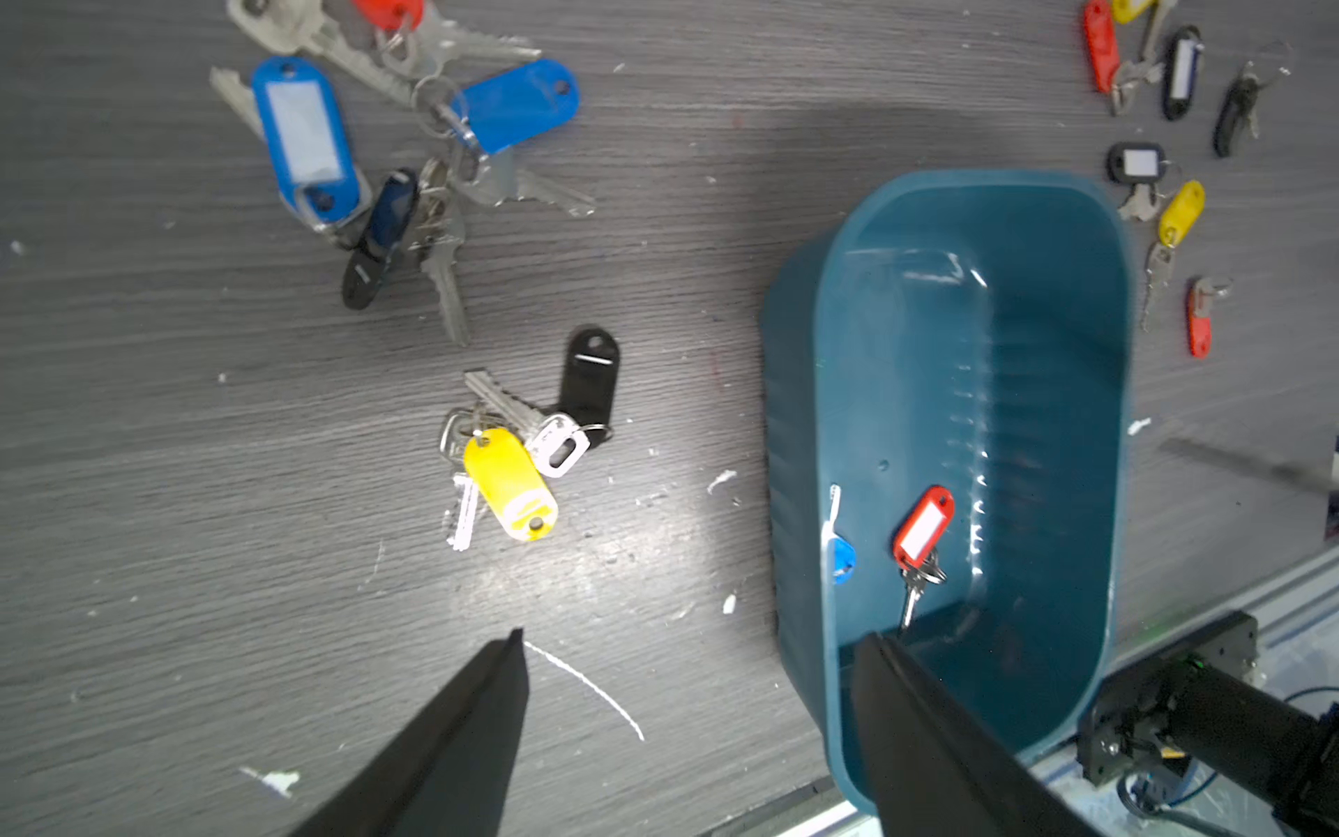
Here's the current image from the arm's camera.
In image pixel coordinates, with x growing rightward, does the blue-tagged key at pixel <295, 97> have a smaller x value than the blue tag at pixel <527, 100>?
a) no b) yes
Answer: b)
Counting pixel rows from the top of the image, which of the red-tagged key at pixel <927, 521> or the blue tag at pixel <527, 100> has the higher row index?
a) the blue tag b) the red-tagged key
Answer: b)
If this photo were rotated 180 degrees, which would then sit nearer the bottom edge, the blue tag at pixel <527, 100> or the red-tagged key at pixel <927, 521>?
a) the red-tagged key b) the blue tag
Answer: b)
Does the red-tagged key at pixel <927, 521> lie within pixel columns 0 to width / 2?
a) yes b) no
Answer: b)
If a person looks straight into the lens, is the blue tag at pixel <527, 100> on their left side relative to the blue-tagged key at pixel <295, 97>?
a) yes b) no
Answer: a)
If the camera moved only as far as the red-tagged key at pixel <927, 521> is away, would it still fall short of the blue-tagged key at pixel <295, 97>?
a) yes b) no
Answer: b)
